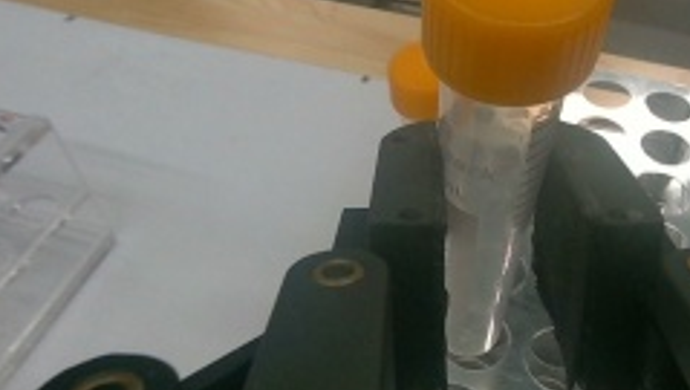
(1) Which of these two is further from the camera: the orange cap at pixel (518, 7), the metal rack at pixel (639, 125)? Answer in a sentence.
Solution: The metal rack is the more distant one.
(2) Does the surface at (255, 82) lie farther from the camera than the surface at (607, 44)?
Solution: No.
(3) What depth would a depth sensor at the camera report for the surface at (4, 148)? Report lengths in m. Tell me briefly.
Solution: 0.238 m.
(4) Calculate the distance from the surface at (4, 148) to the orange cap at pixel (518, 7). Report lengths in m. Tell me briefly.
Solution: Looks like 0.228 m.
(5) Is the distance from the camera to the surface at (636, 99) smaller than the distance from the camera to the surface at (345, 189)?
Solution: Yes.
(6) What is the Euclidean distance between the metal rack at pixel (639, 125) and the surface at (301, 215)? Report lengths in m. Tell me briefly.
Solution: Looks like 0.155 m.
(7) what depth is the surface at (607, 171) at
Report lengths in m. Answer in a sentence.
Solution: It's roughly 0.081 m from the lens.
